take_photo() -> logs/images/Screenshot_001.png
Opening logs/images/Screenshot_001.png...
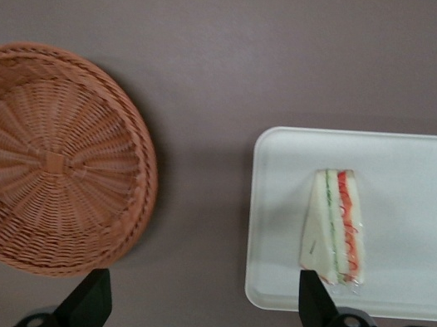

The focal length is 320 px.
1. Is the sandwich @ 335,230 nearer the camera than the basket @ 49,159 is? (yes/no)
yes
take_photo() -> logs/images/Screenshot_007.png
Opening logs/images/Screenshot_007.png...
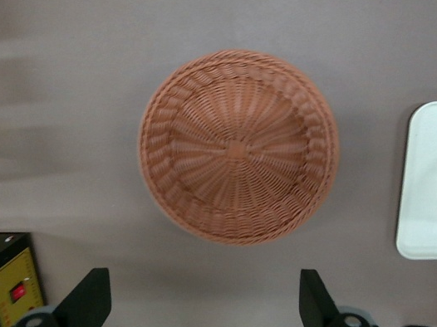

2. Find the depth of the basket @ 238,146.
50.9 cm
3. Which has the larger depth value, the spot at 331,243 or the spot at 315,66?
the spot at 331,243
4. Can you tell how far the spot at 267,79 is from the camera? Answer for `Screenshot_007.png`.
46.5 cm
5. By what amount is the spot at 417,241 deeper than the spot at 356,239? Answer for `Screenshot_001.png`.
7.3 cm
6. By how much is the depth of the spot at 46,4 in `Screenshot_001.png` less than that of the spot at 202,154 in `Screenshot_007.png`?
10.6 cm
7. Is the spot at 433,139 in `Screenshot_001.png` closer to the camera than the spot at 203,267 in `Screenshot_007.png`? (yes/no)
yes
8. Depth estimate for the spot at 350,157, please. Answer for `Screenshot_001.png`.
41.7 cm
